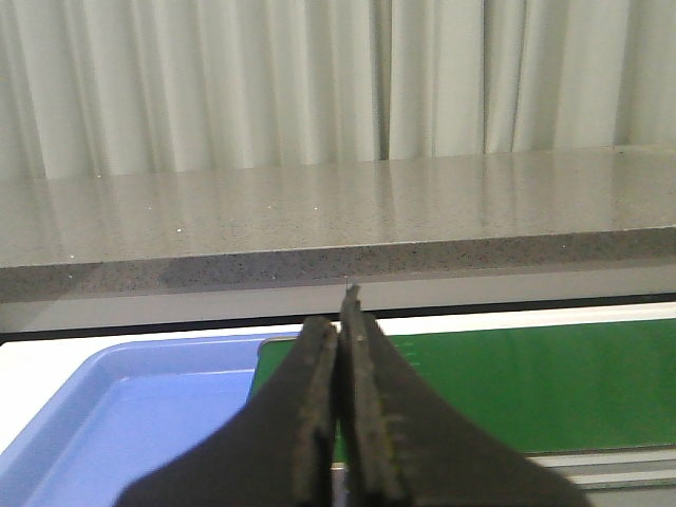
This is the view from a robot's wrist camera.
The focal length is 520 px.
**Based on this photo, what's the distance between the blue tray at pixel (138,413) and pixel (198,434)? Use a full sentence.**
The segment joining the blue tray at pixel (138,413) and pixel (198,434) has a length of 2.9 inches.

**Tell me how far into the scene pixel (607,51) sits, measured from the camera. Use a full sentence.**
The distance between the lens and pixel (607,51) is 41.2 inches.

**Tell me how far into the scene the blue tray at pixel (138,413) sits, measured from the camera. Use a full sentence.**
The estimated depth of the blue tray at pixel (138,413) from the camera is 18.9 inches.

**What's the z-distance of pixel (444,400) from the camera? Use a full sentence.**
Pixel (444,400) has a depth from the camera of 2.9 inches.

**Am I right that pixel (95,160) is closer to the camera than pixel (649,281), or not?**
no

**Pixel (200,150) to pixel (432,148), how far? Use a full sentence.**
As the crow flies, pixel (200,150) to pixel (432,148) is 19.5 inches.

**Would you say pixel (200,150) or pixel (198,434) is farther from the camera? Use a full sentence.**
Of the two, pixel (200,150) and pixel (198,434), the farther is pixel (200,150).

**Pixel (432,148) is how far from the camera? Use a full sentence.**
The distance from the camera to pixel (432,148) is 43.0 inches.

